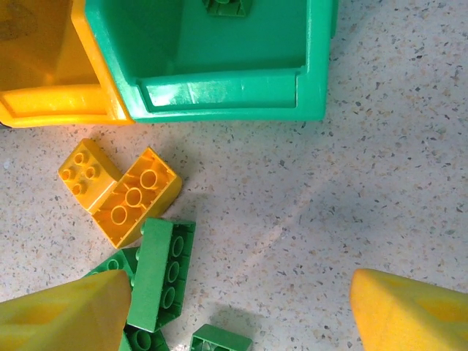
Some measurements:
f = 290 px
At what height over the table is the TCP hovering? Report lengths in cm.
about 8.9 cm
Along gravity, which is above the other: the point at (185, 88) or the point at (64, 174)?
the point at (185, 88)
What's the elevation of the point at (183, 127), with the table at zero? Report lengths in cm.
about 0.0 cm
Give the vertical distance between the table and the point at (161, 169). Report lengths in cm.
about 1.8 cm
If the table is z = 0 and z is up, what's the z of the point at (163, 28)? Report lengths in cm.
about 2.6 cm
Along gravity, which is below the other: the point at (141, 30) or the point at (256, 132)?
the point at (256, 132)
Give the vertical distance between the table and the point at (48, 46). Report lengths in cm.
about 1.7 cm
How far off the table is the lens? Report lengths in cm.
about 18.2 cm
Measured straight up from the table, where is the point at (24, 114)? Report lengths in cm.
about 3.7 cm
